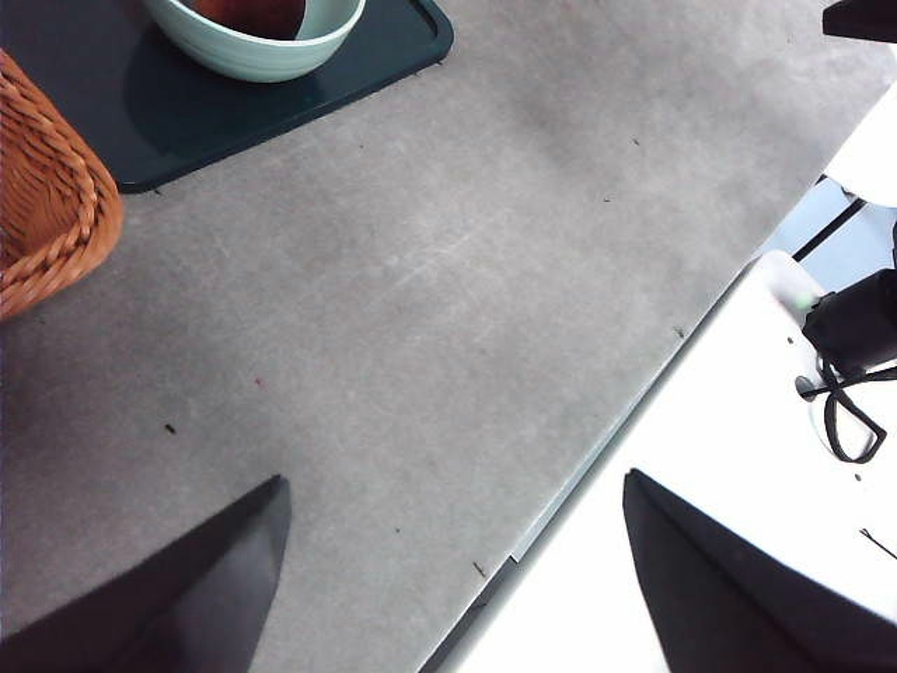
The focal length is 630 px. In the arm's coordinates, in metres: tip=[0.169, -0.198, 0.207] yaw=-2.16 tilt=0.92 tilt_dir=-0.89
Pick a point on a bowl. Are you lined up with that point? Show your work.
Bowl: at (244, 56)
Going straight down, the gripper lands at: (305, 600)
Offset right in the image ≈ -0.067 m
Offset up in the image ≈ 0.245 m
Image right, in the arm's axes = (cos(yaw), sin(yaw)) = (cos(-2.16), sin(-2.16)) = (-0.556, -0.831)
Image up, in the arm's axes = (-sin(yaw), cos(yaw)) = (0.831, -0.556)
Move = offset right × image right + offset up × image up = -0.067 × (-0.556, -0.831) + 0.245 × (0.831, -0.556) = (0.241, -0.081) m
Target = tip + move = (0.169, -0.198) + (0.241, -0.081) = (0.410, -0.279) m
Distance to move = √(0.241² + (-0.081)²) = 0.254 m
Lined up (within 0.02 m)? 0.254 ≥ 0.02, so no
